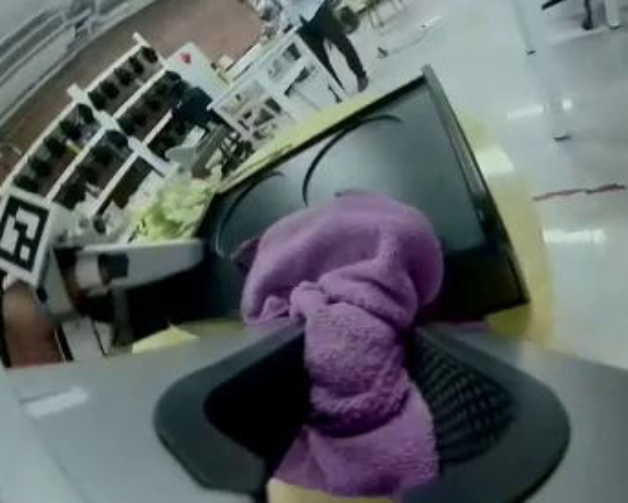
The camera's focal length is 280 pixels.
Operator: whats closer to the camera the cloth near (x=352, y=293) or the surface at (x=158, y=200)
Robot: The cloth near (x=352, y=293).
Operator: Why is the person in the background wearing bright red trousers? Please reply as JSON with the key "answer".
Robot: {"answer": "The person's trousers are dark, not bright red."}
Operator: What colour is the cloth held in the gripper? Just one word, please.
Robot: Purple
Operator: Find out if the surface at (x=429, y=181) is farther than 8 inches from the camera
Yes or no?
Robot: No.
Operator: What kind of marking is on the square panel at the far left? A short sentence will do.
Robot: It has a blocky black and white pattern, like a printed visual tag.
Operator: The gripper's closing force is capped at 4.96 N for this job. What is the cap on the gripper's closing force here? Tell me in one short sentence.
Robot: The closing force is capped at 4.96 N.
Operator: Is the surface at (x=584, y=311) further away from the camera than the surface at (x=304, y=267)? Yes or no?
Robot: Yes.
